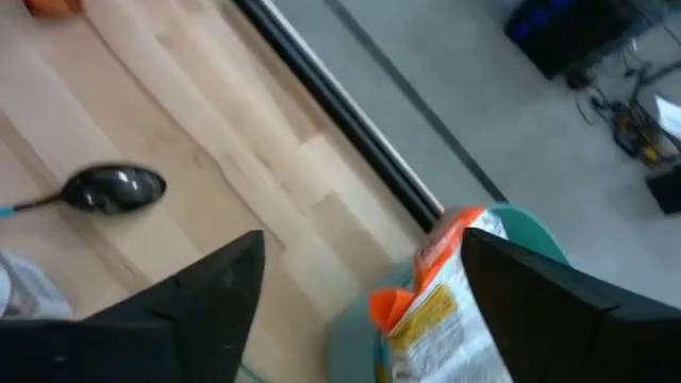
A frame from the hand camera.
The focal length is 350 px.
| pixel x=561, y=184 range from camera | 1.960 m. |
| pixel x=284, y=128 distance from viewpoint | 0.345 m. |
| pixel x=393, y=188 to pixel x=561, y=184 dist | 2.002 m. |
